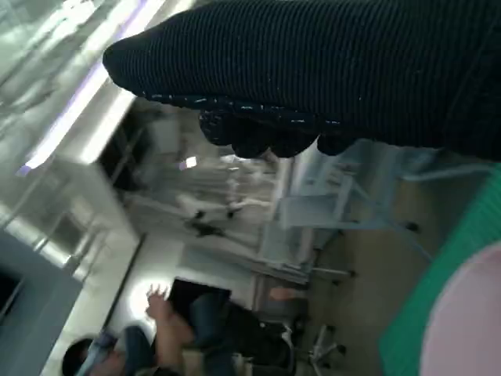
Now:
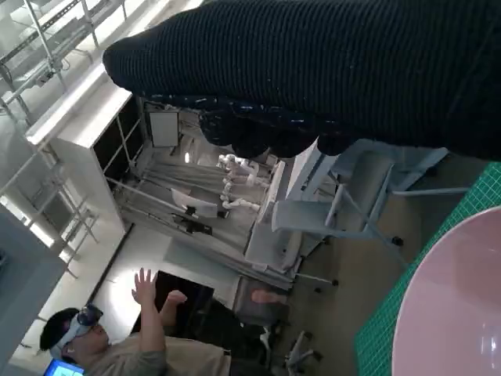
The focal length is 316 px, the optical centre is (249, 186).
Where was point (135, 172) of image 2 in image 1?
[142, 181]
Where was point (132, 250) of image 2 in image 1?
[147, 260]
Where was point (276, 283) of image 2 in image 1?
[293, 278]
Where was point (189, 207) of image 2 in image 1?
[198, 211]
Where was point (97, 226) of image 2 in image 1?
[109, 240]
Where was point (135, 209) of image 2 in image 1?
[146, 218]
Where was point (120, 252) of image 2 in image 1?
[134, 264]
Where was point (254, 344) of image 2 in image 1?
[277, 342]
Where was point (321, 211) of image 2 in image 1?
[330, 203]
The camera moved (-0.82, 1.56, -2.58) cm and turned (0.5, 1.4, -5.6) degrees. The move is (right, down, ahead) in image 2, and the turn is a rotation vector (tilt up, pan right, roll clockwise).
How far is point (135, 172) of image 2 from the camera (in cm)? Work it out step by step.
Match in image 1: (142, 181)
Lens distortion: small
Without the rotation = (142, 181) rotated by (-0.5, -1.4, 5.6) degrees = (134, 173)
Disparity in x = 134 - 135 = -1 px, too small to triangulate
Depth by eye: about 468.4 cm
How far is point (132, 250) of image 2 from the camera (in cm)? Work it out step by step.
Match in image 1: (147, 260)
Lens distortion: small
Without the rotation = (147, 260) rotated by (-0.5, -1.4, 5.6) degrees = (131, 253)
Disparity in y = 253 - 250 = 3 px, too small to triangulate
Depth by eye: about 433.0 cm
